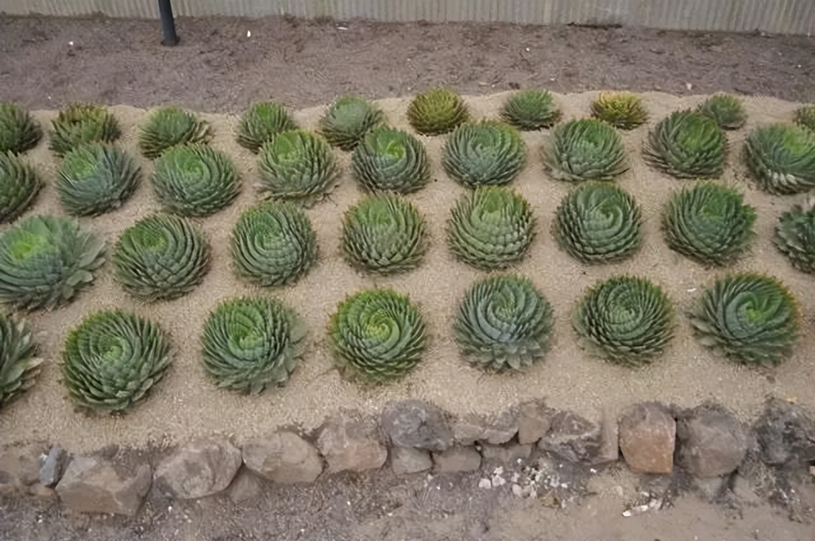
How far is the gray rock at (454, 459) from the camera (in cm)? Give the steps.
Edges: (432, 459), (481, 459)
Actual size: about 20.4 cm
Size in pixels = 481 - 432 = 49 px
Focal length: about 730 px
Distance = focal length * actual size / size in pixels = 730 * 20.4 / 49 = 303.9 cm
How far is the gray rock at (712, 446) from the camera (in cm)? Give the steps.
Edges: (676, 442), (748, 442)
Actual size: about 28.9 cm
Size in pixels = 748 - 676 = 72 px
Distance = focal length * actual size / size in pixels = 730 * 28.9 / 72 = 293.0 cm
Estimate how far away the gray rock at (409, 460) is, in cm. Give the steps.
Edges: (390, 460), (432, 460)
Actual size: about 17.5 cm
Size in pixels = 432 - 390 = 42 px
Distance = focal length * actual size / size in pixels = 730 * 17.5 / 42 = 304.2 cm
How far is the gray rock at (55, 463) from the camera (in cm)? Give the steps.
Edges: (62, 447), (44, 486)
Actual size: about 17.2 cm
Size in pixels = sqrt((62 - 44)^2 + (486 - 447)^2) = 43 px
Distance = focal length * actual size / size in pixels = 730 * 17.2 / 43 = 292.0 cm
